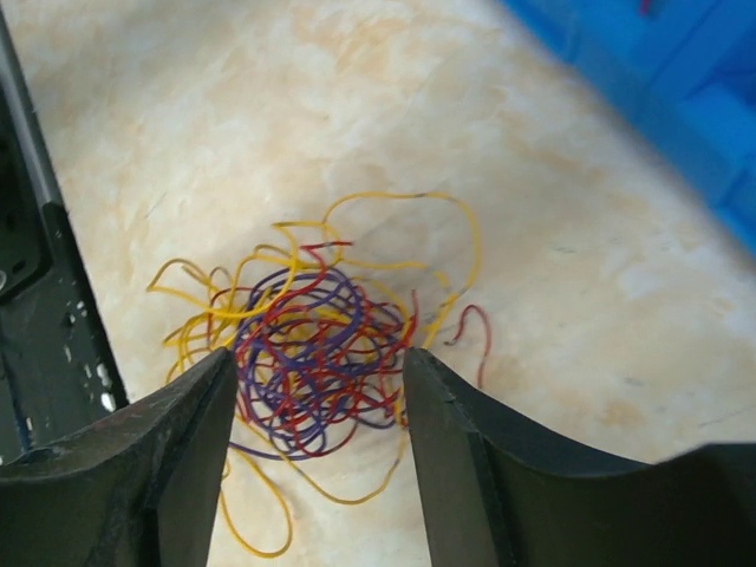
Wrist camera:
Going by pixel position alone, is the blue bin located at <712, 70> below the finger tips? No
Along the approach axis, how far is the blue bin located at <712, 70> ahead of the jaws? Approx. 7.4 centimetres
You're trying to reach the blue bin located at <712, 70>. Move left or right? Right
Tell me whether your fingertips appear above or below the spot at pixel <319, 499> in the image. Above
